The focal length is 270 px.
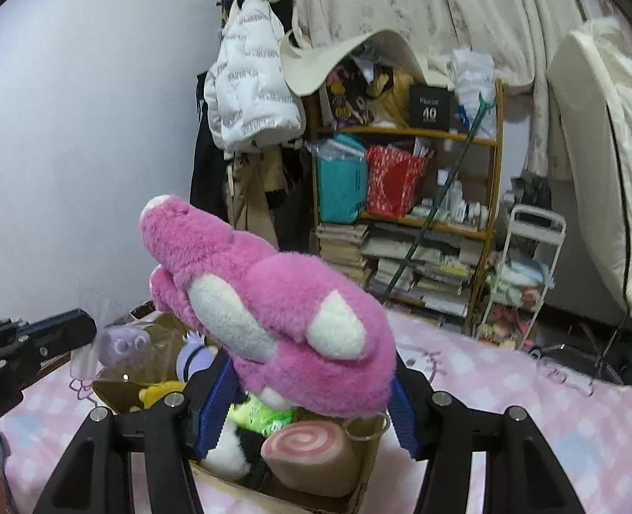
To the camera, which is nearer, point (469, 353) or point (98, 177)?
point (469, 353)

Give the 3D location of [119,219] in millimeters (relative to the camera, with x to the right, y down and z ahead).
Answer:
(-839, -177, 947)

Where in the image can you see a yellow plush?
(161, 391)

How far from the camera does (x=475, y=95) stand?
0.67 metres

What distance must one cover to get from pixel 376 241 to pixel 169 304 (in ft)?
3.32

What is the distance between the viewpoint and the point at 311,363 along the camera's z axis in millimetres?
79

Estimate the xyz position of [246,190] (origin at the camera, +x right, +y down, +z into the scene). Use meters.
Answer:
(-0.280, -0.275, 1.070)

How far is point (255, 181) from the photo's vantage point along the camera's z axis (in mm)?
1073

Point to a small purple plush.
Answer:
(121, 343)

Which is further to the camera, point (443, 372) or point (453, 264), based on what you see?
point (453, 264)

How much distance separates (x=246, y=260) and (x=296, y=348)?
1.29 inches

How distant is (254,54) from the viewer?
0.72m

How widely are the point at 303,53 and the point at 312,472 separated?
1.24 metres

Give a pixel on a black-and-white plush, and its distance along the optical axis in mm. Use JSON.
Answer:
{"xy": [232, 458], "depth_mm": 171}

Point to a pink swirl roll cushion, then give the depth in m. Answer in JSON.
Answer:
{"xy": [310, 456], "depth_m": 0.166}

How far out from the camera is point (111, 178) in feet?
2.88

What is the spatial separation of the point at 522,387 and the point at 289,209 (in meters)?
1.08

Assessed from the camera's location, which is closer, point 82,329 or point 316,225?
point 82,329

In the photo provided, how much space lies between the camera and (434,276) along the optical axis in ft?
3.23

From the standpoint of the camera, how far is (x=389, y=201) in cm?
95.5

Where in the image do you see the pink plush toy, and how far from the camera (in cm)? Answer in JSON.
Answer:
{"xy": [274, 309], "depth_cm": 7.6}

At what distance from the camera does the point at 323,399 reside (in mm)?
79
